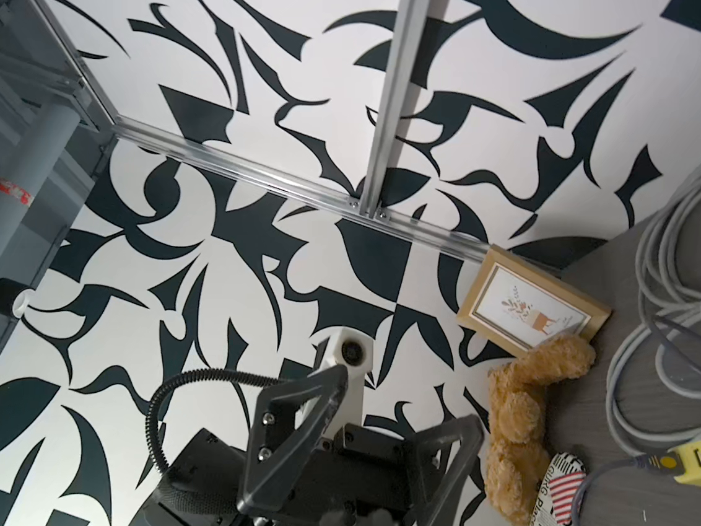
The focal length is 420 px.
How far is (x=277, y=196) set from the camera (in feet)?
2.825

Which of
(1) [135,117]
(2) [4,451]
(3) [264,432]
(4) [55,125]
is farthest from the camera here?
(4) [55,125]

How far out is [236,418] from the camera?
2.333 ft

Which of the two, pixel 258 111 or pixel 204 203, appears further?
pixel 204 203

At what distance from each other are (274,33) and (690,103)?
1.616 feet

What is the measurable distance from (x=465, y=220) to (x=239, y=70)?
0.452m

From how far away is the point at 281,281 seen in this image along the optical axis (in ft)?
2.632

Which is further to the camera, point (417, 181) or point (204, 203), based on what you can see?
point (204, 203)

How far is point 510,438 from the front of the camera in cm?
61.0

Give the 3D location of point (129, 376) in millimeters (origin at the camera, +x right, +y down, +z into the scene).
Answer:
(-383, 186, 719)

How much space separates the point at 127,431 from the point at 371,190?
1.856ft

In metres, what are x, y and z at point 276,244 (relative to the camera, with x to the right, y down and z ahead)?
(-0.146, -0.031, 0.827)

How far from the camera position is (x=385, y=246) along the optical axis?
84.8 cm

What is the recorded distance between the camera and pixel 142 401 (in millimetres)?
708

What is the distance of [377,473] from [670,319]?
379 mm

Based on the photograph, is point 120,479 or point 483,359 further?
point 483,359

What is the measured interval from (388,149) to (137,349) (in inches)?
21.11

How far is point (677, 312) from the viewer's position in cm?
46.2

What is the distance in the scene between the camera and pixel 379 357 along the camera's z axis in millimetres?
772

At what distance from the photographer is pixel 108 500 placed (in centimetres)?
65.4

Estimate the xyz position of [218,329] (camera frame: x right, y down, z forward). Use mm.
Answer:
(-241, 116, 761)

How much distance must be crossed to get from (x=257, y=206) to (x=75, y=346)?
1.303ft

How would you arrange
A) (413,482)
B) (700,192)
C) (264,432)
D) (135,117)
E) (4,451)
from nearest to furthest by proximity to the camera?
(264,432), (413,482), (700,192), (4,451), (135,117)
